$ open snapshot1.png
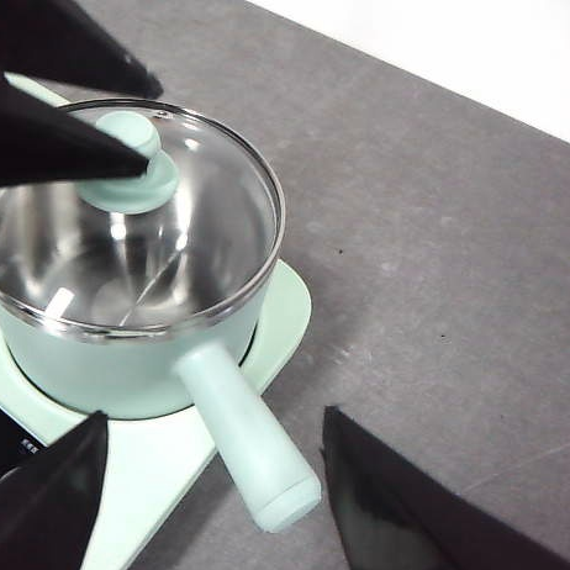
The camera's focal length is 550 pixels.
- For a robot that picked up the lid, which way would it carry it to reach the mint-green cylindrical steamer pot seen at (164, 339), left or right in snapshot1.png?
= right
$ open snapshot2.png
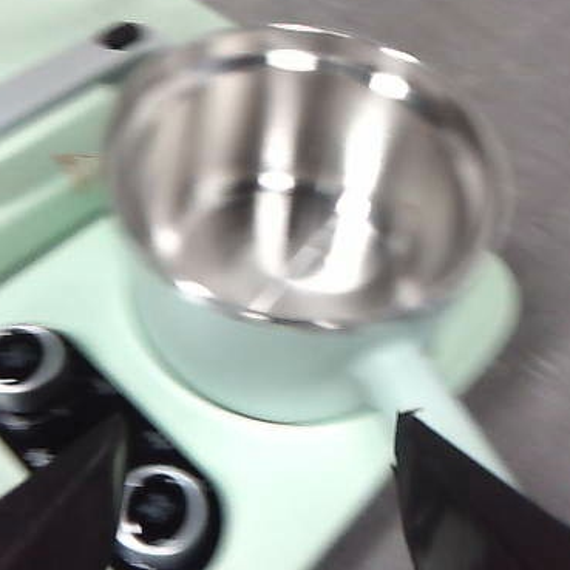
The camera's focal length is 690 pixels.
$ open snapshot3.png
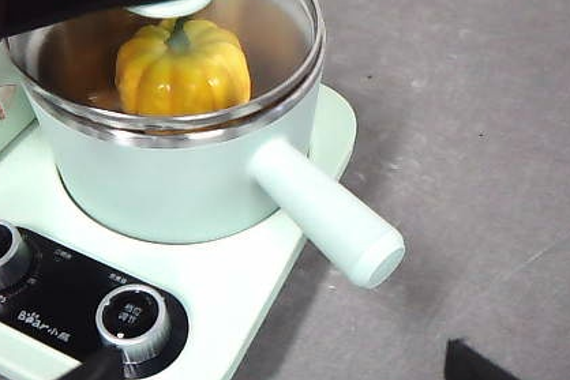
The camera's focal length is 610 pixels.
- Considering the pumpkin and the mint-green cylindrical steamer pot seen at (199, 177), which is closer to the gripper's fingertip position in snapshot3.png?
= mint-green cylindrical steamer pot
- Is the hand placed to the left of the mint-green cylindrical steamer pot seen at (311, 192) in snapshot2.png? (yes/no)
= Yes.
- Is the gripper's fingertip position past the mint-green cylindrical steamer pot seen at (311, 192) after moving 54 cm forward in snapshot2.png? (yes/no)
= Yes.
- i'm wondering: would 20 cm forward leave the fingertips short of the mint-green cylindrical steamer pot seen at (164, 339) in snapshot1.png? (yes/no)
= No.
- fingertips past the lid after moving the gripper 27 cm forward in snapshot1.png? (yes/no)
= Yes.
